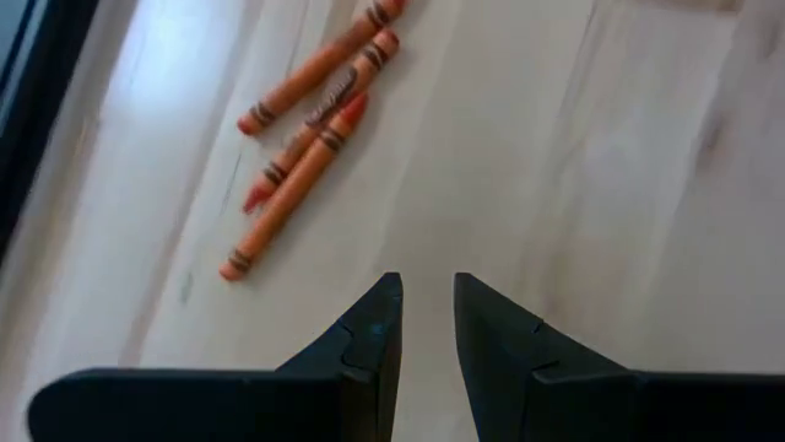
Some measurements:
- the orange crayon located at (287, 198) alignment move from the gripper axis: 2.0 in to the left and 0.5 in up.
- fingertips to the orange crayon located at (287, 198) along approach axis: 2.1 in.
